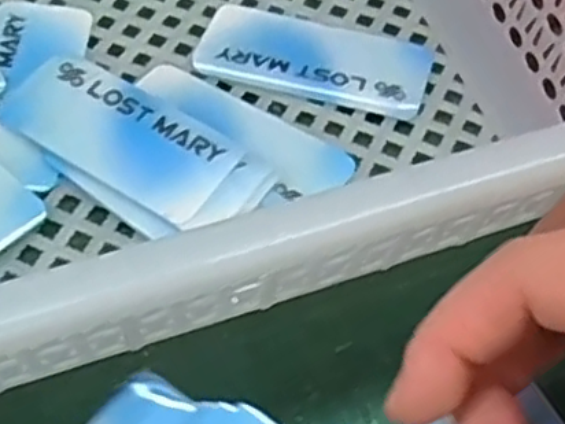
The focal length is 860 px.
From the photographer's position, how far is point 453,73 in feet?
1.028

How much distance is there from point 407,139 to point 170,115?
8.0 centimetres

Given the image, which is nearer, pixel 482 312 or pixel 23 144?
pixel 482 312

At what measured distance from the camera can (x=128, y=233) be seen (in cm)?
27.4

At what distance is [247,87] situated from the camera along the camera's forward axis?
0.306 meters

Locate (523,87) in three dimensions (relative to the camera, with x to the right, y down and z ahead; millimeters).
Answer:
(83, -43, 297)

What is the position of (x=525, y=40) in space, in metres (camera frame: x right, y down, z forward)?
(0.084, -0.059, 0.298)

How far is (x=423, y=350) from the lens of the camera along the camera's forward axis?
17.5 cm

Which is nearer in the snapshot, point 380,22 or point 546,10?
point 546,10

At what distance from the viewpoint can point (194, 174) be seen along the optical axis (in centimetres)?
27.4

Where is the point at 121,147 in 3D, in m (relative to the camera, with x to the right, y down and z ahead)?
(-0.052, -0.021, 0.283)

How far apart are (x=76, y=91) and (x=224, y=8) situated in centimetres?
6.8

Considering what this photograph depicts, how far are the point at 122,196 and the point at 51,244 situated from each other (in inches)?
1.04

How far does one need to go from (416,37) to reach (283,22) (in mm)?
50

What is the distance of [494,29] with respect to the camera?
31.0 centimetres

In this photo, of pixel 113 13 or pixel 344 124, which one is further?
pixel 113 13

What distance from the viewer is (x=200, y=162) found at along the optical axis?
27.7 centimetres

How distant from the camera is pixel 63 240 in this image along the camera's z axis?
0.896 ft

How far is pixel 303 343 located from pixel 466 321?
3.59 inches

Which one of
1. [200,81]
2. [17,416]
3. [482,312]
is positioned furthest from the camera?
[200,81]

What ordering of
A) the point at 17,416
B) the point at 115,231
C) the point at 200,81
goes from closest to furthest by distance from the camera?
the point at 17,416
the point at 115,231
the point at 200,81

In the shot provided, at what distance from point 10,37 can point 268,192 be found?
0.117m

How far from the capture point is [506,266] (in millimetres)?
169
